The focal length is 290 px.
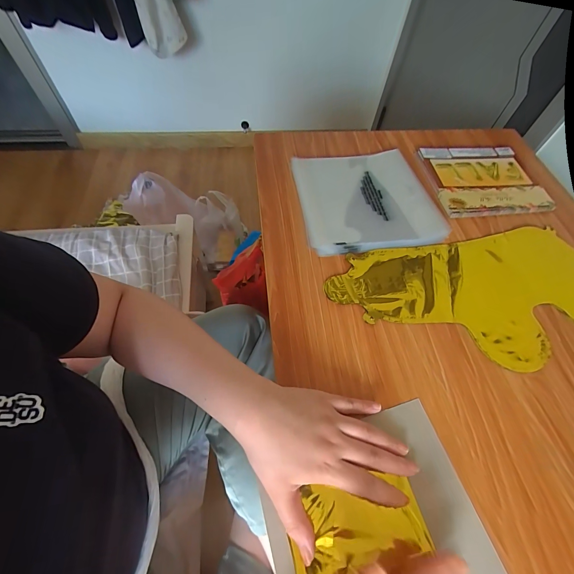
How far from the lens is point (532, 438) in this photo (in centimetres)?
30.8

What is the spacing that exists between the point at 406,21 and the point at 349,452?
1.530 metres

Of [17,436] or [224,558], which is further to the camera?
[224,558]

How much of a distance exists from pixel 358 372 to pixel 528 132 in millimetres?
809

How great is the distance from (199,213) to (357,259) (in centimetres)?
95.9

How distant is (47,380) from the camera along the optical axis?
221 mm

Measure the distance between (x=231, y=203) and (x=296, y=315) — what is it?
43.32 inches

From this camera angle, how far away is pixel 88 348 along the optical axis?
0.333 m

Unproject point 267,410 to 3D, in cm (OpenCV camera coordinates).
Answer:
(-1.8, 11.5, 26.7)

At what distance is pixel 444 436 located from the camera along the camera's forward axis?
0.307 meters

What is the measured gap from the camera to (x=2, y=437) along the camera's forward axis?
0.599 feet

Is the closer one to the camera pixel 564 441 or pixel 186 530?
pixel 564 441

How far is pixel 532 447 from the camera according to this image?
304 millimetres

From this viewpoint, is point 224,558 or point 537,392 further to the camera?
point 224,558

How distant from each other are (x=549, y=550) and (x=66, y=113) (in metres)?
2.152

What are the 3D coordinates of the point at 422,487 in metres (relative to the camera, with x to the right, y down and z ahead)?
(0.134, 0.197, 0.284)

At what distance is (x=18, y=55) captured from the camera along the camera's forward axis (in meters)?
1.307

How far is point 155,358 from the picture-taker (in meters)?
0.313

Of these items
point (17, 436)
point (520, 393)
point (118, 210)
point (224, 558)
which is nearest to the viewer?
point (17, 436)

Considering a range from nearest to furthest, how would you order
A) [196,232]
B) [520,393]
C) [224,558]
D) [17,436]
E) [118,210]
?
[17,436], [520,393], [224,558], [196,232], [118,210]

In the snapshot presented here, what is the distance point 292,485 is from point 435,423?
0.168 m

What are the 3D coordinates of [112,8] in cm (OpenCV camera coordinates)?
(-68.1, -108.9, 112.8)

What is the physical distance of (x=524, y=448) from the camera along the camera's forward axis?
304 mm
